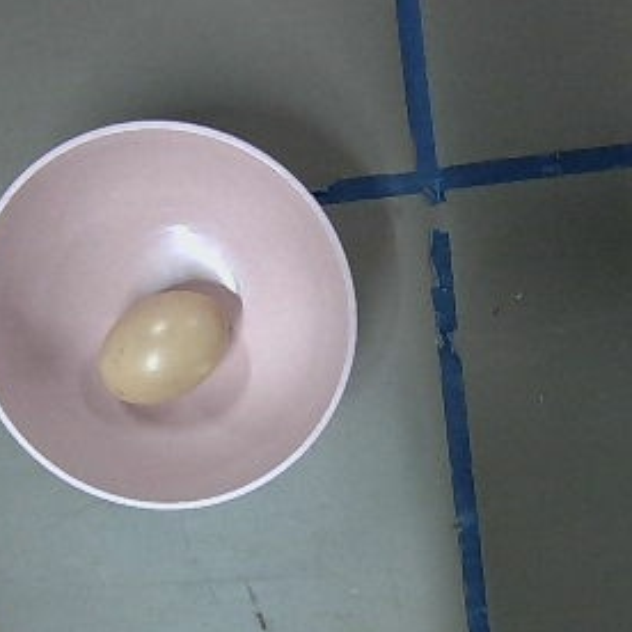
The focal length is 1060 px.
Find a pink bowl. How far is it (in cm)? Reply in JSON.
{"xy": [138, 209], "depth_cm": 44.8}
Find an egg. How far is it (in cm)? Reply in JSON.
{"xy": [168, 342], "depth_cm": 43.5}
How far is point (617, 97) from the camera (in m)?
0.449
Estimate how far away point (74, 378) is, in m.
0.457
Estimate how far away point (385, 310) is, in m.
0.470
